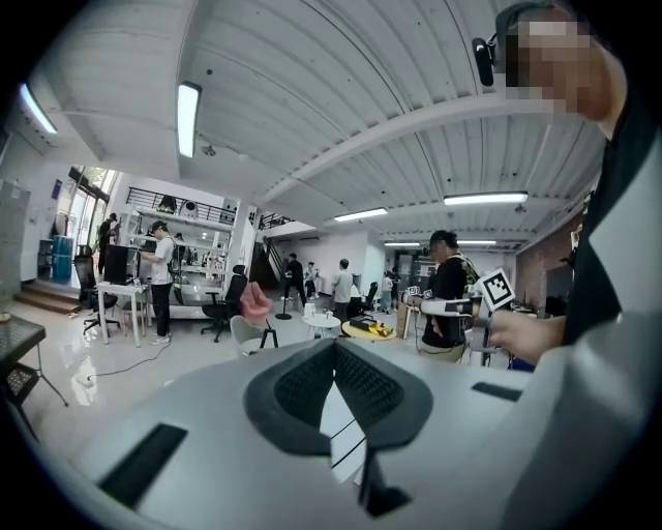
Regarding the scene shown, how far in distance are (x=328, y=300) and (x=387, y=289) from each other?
2.079 meters

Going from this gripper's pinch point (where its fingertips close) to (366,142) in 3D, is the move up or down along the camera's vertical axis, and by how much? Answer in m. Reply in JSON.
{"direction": "up", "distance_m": 1.357}

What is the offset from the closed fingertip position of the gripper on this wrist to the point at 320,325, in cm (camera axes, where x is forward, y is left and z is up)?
(157.3, 13.9, -65.5)

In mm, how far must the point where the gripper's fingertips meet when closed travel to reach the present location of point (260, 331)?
1652

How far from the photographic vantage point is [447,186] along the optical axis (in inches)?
83.84

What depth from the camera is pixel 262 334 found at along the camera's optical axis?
144.6 centimetres

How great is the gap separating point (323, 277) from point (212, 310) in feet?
12.366

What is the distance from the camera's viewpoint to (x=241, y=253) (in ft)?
17.724

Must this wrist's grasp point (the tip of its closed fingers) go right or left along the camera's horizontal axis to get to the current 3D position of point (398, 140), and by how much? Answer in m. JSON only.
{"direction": "right", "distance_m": 0.787}

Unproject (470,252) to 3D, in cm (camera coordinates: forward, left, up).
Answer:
(416.7, -458.0, 35.6)

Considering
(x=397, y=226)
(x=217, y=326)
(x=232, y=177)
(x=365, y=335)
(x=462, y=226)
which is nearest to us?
(x=365, y=335)

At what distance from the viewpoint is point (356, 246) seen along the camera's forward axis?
16.378 ft

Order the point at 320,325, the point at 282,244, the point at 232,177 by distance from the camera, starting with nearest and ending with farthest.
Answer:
the point at 320,325 → the point at 232,177 → the point at 282,244

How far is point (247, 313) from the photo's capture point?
240.5 cm

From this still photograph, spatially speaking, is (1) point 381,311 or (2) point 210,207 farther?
(2) point 210,207

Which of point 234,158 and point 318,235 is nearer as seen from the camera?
point 234,158

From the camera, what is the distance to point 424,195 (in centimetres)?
255.4

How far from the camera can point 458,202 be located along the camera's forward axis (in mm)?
1864

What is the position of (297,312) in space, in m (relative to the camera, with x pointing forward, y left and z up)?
(4.177, 0.958, -1.375)

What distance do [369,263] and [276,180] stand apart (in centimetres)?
359.7

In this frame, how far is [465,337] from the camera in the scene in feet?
0.780

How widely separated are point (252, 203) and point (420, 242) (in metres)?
4.942

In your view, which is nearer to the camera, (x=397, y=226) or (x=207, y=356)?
(x=207, y=356)

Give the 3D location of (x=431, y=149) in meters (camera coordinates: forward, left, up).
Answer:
(1.494, -1.249, 1.416)

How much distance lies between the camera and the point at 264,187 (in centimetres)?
307.2

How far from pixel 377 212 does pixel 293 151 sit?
1.741m

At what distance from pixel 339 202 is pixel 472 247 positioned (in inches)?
181.09
